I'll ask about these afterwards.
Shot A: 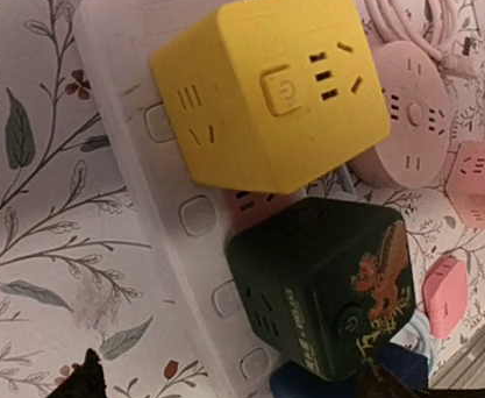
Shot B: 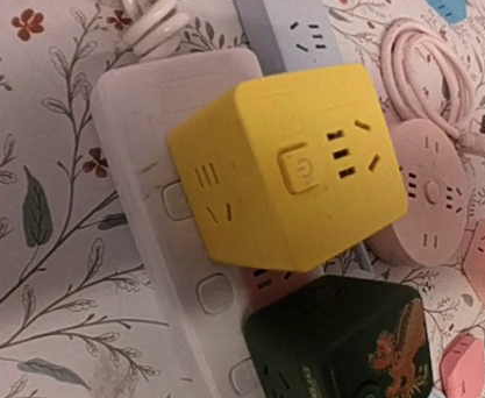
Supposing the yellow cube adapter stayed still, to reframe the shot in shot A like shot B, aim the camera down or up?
up

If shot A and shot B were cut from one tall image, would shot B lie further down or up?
up

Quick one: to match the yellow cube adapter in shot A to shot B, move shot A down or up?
down

